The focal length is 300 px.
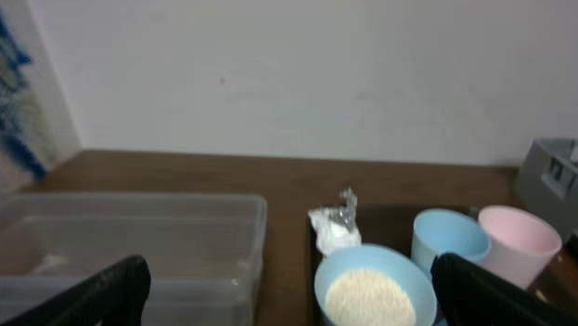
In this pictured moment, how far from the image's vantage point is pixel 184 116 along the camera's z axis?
0.651m

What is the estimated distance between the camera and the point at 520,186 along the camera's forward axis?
525 millimetres

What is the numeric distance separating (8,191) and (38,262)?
0.836 ft

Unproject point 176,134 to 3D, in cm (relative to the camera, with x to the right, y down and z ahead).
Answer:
(-25.0, -6.4, 67.3)

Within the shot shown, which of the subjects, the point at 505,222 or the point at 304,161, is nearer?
the point at 505,222

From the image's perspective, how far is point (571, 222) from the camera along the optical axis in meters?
0.407

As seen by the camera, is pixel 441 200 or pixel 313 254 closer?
pixel 313 254

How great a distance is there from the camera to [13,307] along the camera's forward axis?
274 mm

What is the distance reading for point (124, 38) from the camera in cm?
58.7

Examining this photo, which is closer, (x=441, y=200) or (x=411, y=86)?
(x=441, y=200)

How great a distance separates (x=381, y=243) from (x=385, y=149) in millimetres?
268

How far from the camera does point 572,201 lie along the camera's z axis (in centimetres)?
40.8

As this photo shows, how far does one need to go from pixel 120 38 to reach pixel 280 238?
49.7 cm

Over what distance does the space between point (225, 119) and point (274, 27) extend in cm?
21.1

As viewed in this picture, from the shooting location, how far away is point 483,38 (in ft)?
1.710

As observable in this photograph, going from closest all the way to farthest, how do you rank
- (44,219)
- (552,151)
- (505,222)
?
(505,222), (44,219), (552,151)

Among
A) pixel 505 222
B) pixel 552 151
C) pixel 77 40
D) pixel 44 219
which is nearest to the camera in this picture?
pixel 505 222

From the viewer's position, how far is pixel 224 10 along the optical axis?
0.545 metres

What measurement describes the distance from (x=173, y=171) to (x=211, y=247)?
274mm

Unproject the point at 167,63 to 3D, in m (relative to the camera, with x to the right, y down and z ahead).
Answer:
(-0.242, -0.198, 0.601)

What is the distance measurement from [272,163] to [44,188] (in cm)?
43.2

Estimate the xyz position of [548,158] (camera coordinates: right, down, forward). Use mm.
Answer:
(409, -7, 464)

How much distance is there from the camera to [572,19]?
0.496 m
